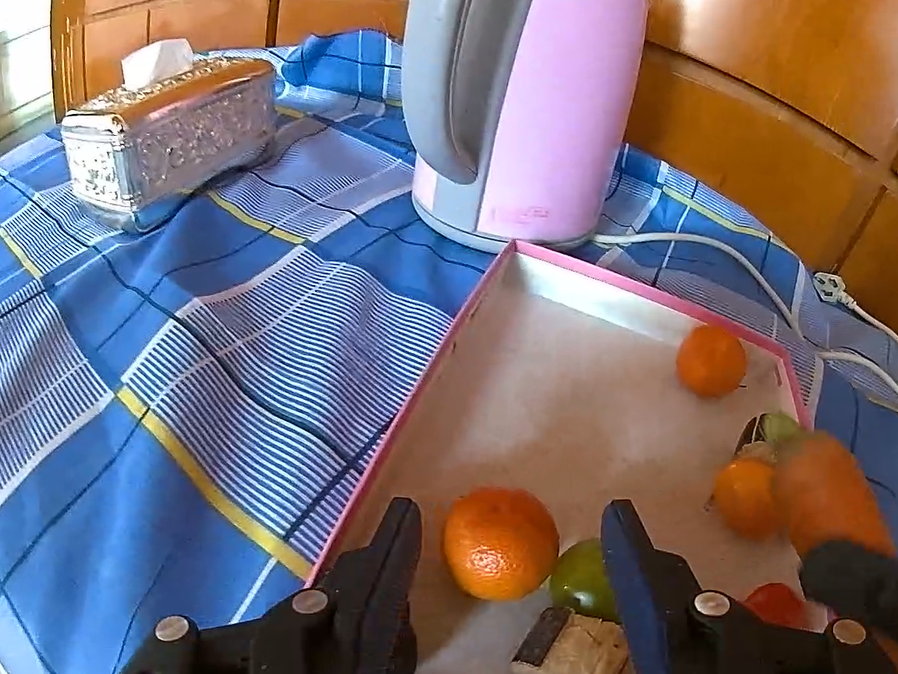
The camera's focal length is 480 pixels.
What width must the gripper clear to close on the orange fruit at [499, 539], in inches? 1.4
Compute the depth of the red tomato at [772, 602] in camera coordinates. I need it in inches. 6.1
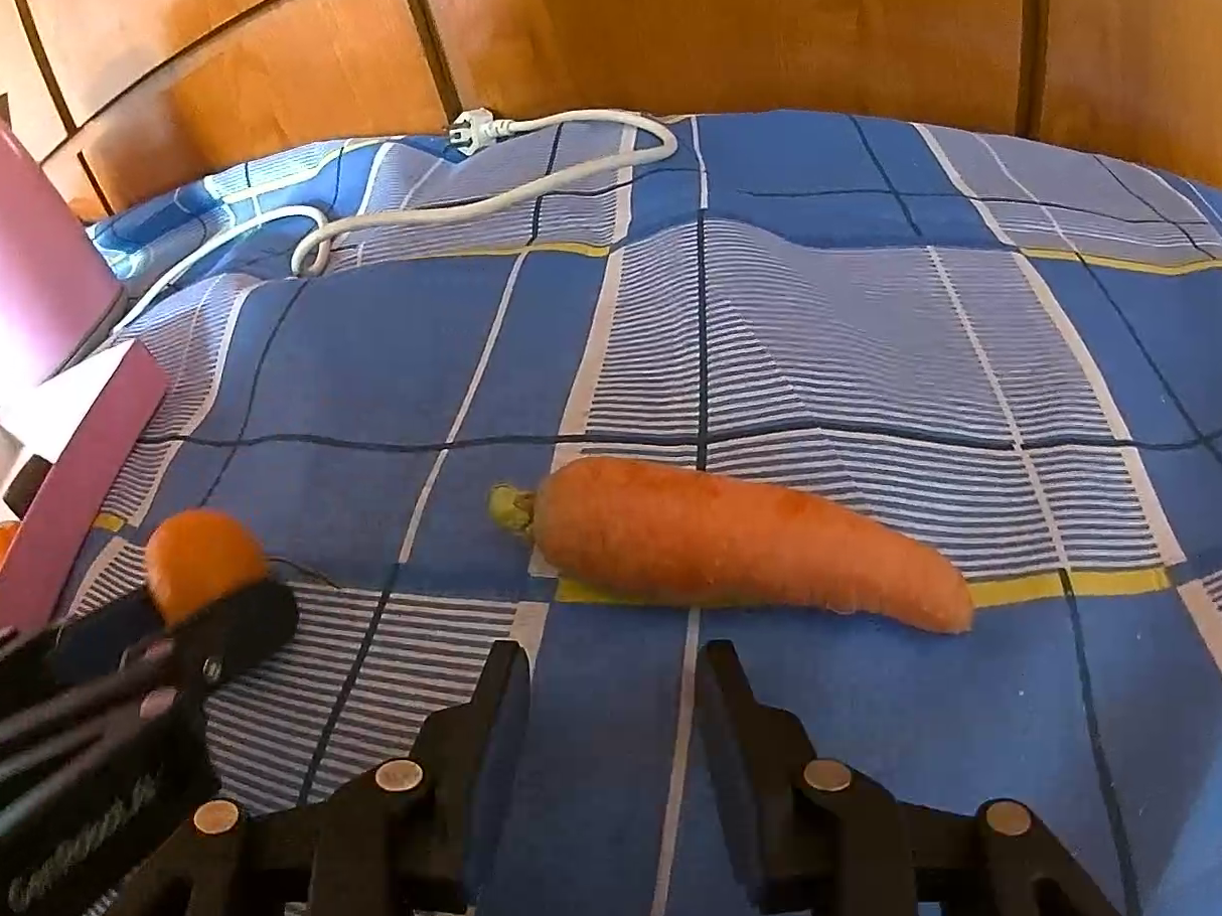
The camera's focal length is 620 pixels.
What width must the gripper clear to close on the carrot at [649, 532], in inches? 1.0
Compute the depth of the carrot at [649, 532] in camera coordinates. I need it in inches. 4.8
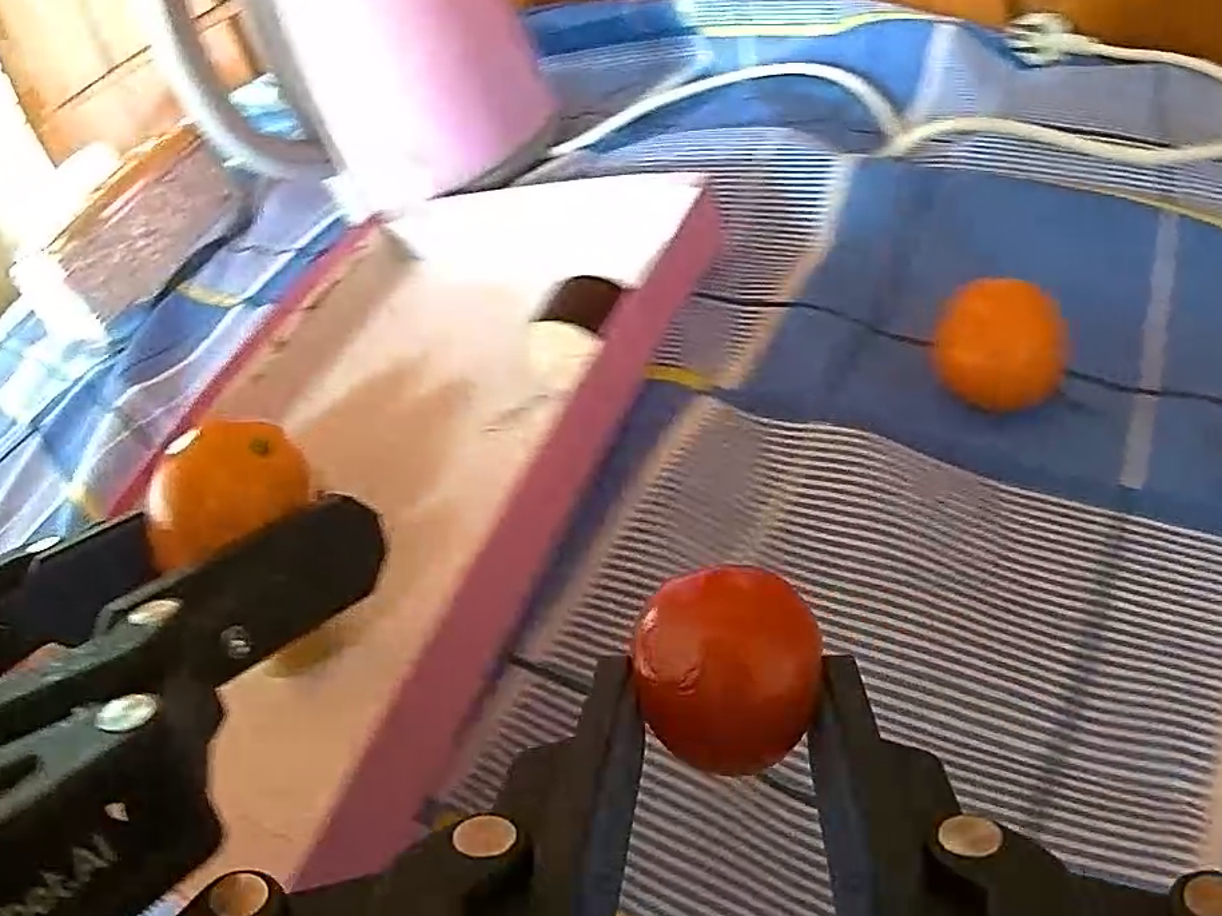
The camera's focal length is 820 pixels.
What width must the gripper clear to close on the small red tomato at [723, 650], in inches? 1.0
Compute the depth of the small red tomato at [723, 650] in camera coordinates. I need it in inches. 4.2
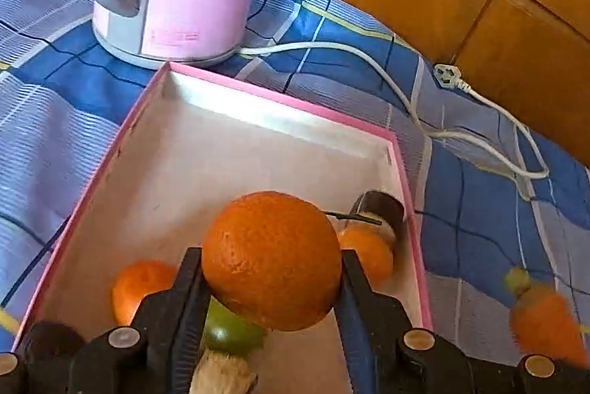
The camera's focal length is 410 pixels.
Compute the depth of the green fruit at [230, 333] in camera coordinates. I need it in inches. 6.5
